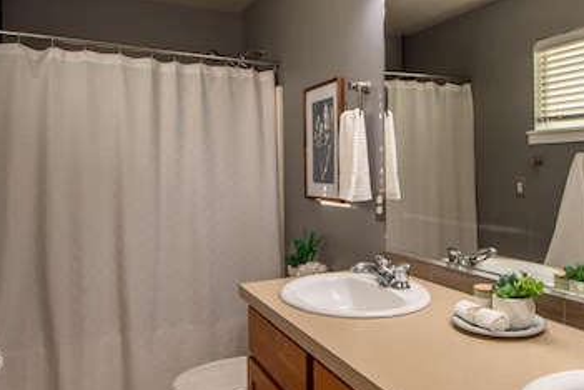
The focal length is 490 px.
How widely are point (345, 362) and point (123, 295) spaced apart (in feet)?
6.16

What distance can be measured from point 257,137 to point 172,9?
1258mm

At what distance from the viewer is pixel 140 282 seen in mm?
2649

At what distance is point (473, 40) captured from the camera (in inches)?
56.9

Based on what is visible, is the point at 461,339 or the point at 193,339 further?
the point at 193,339

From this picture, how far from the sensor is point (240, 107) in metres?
2.81

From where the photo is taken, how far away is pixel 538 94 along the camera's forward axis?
4.07 ft

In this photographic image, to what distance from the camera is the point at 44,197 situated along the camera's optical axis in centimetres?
250

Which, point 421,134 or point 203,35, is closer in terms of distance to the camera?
point 421,134

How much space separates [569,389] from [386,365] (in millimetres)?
331

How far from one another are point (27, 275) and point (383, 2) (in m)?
2.03

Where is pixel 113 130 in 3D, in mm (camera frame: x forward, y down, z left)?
(2610, -332, 883)

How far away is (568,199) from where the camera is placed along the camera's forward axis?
117 cm

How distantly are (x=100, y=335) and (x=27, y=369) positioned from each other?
0.32 m

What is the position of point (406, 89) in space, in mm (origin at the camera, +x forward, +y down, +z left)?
(1726, -385, -422)

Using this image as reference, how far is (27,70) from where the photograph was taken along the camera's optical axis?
2.48 m

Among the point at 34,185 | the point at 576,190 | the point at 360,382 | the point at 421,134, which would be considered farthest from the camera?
the point at 34,185

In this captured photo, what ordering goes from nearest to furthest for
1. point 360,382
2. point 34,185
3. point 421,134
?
point 360,382, point 421,134, point 34,185

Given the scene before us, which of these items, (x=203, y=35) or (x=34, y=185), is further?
(x=203, y=35)

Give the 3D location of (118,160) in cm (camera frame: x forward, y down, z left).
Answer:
(261, -18, 86)

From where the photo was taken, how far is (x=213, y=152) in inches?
109

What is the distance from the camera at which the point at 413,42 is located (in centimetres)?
168

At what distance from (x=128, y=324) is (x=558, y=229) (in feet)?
6.98
